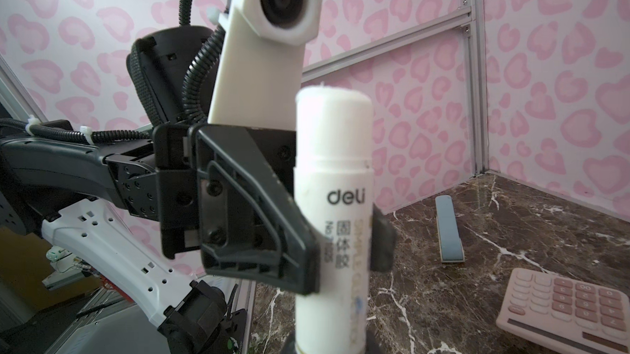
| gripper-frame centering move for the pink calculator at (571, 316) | 31.1 cm to the right; 17.6 cm down |
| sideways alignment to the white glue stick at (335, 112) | 0.3 cm to the right |
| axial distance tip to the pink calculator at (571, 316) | 13.5 cm |
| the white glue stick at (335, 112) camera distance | 6.0 cm |
